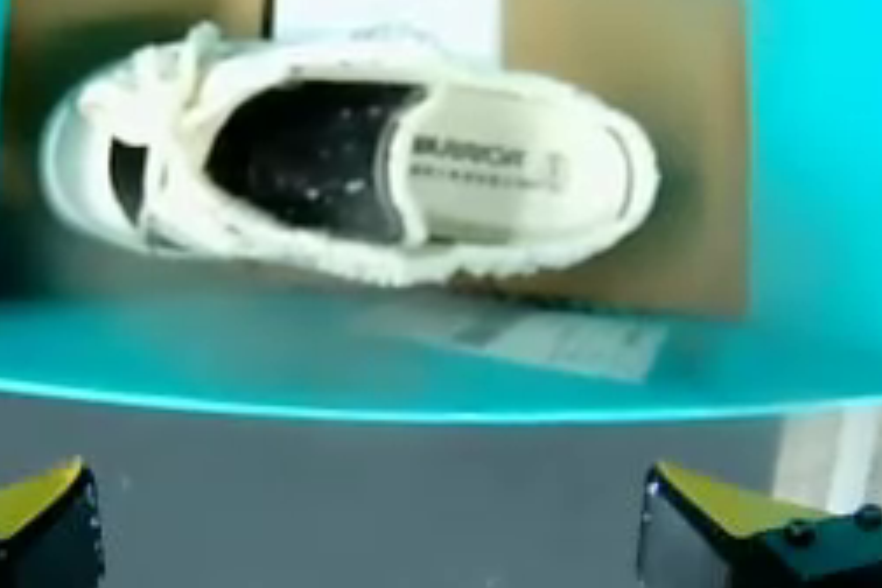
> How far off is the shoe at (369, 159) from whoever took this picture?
257 mm
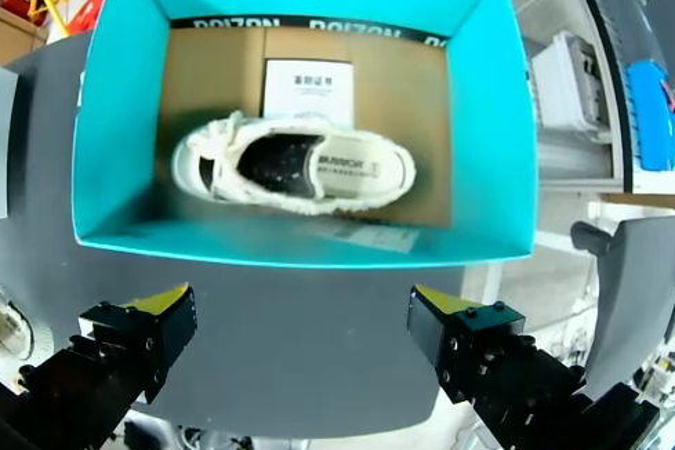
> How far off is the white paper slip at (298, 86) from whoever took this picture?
346 mm
